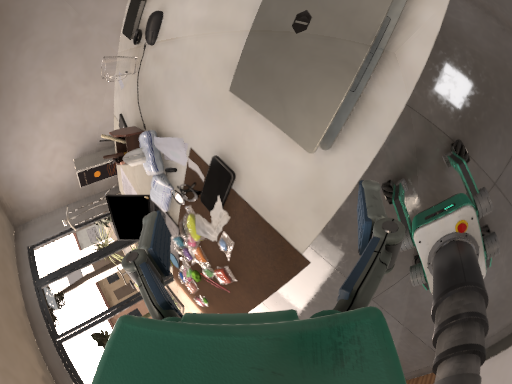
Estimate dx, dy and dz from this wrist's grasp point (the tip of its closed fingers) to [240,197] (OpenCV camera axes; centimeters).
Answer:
(-3.3, -0.1, 30.6)

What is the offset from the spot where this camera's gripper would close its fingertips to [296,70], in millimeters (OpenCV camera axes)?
(51, -168, 103)

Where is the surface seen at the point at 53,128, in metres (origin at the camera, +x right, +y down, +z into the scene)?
(-3.077, -0.965, 1.936)

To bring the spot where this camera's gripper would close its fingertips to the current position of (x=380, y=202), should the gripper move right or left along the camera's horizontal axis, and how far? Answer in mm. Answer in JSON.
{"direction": "right", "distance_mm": 62}

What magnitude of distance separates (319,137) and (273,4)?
0.227 meters

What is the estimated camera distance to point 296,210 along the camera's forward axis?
0.352 meters

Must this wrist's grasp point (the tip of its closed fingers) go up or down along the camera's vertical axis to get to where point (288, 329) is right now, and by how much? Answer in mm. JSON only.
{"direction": "down", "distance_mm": 17}

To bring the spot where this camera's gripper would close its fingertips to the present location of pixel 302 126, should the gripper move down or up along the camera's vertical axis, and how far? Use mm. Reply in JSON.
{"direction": "up", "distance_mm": 94}

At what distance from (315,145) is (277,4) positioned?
229mm

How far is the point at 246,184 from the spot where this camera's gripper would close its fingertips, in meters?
0.287

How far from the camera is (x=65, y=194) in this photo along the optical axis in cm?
267.6

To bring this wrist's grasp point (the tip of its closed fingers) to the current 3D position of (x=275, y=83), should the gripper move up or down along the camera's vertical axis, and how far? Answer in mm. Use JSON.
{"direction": "up", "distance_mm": 164}

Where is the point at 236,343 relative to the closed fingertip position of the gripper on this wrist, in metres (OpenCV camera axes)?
(-0.005, 0.020, -0.091)

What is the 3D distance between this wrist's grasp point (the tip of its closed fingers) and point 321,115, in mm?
158

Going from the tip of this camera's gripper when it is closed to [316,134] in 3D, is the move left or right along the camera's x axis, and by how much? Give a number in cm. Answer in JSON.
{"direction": "right", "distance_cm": 7.1}

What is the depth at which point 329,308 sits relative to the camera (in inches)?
53.12

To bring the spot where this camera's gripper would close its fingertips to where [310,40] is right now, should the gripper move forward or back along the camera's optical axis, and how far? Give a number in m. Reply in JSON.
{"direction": "forward", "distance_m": 0.075}

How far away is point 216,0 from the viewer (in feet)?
0.972

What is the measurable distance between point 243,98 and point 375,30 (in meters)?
0.228

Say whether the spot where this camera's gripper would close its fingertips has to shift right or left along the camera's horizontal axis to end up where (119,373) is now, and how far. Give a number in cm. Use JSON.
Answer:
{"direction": "left", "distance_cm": 3.3}
